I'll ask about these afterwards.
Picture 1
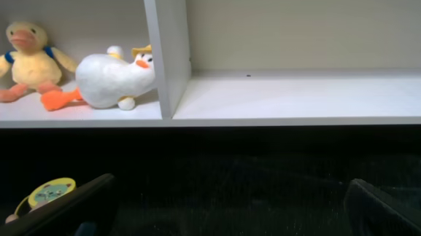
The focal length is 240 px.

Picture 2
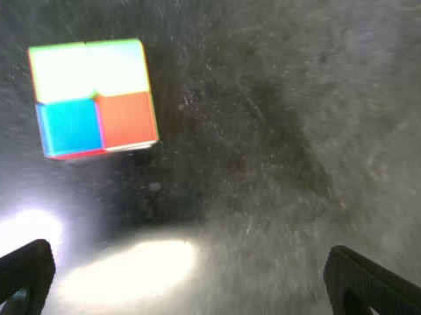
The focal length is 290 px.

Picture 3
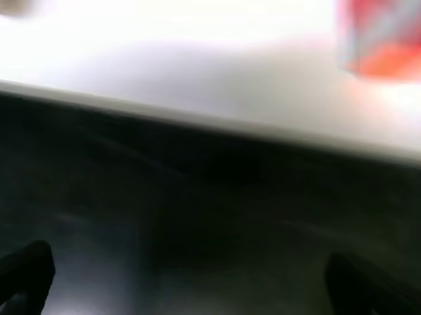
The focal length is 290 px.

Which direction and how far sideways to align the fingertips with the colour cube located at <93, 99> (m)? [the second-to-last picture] Left: 0.045 metres
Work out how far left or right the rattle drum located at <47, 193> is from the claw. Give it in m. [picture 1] Left: 0.241 metres
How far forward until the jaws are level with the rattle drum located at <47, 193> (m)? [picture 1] 0.138 metres
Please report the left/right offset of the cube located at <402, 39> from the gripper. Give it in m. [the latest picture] Right: 0.125 metres
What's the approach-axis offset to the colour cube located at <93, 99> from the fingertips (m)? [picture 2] 0.054 metres
